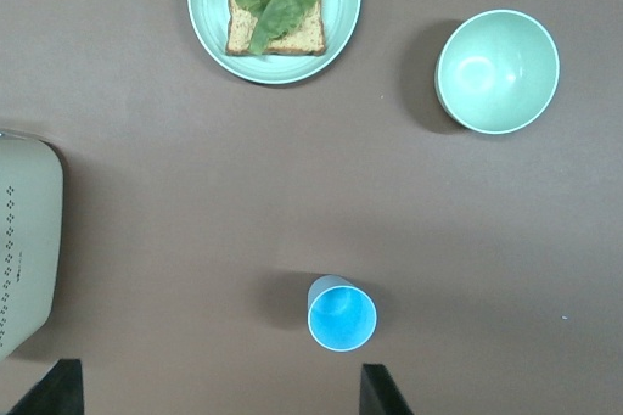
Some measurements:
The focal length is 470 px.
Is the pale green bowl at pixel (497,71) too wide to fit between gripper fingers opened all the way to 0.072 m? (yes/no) Yes.
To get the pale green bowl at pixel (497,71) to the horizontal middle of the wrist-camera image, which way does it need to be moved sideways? Left.
